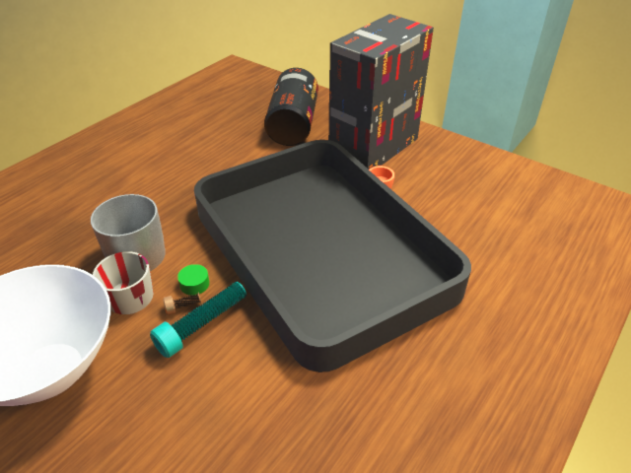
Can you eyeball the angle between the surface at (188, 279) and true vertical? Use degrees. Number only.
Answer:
90
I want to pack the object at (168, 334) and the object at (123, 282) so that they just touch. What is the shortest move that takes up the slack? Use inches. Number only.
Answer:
1.8
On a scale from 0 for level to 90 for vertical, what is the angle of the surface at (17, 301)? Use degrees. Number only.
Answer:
59
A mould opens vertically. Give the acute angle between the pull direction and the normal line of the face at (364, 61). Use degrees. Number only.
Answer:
89
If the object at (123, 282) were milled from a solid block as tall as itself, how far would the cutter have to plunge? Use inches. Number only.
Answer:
1.5
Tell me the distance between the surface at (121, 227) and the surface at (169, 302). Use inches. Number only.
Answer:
5.2
